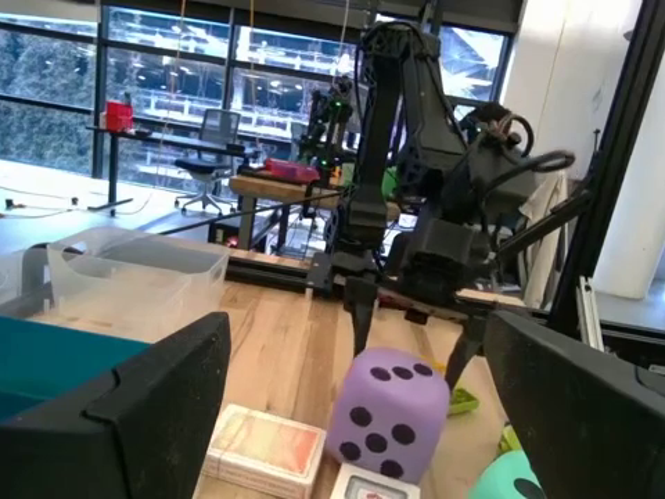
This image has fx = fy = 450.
> What depth does the camera see point column 169, row 140 at (feet)? Tell me briefly.
Relative to the camera, point column 169, row 140 sits at a depth of 14.0 feet.
> Looking at this photo, what's the depth of point column 128, row 417 (feet)? Tell me briefly.
Along the camera's viewing axis, point column 128, row 417 is 0.2 feet out.
> distance camera point column 254, row 43
[feet] Tell me briefly.
Point column 254, row 43 has a depth from the camera of 14.0 feet.
